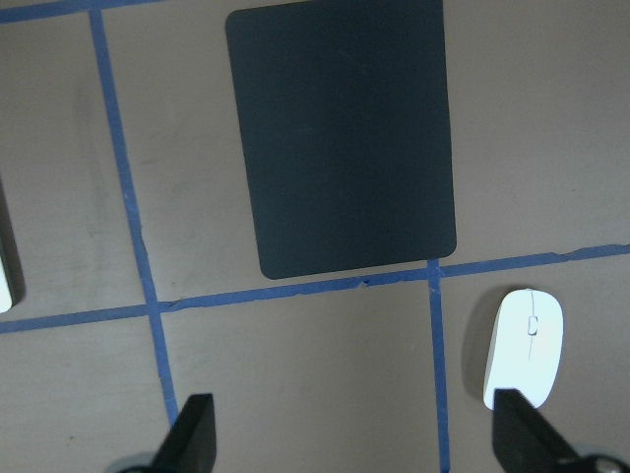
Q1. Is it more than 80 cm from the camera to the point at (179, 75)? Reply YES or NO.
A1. NO

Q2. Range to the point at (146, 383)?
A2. 39.6 cm

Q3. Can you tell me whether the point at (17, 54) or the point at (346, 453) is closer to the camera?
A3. the point at (17, 54)

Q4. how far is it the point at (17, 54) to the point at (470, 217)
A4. 37.4 cm

